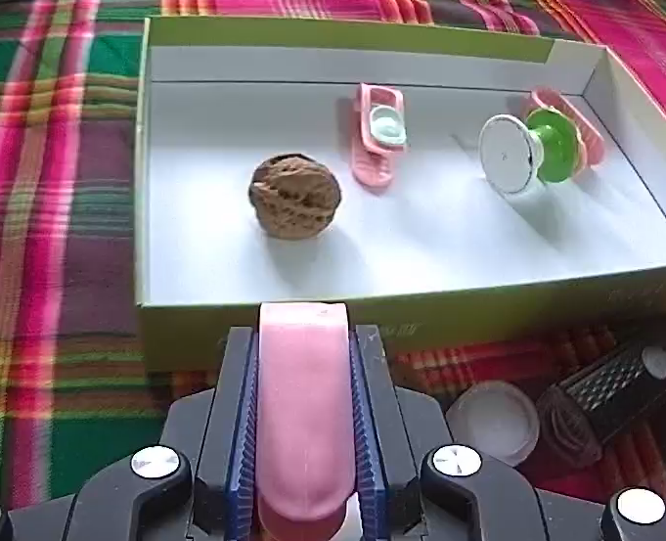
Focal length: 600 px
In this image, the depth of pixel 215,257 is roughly 8.0 inches.
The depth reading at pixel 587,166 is 10.9 inches.
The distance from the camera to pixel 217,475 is 3.2 inches.
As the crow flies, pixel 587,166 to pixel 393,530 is 9.8 inches.
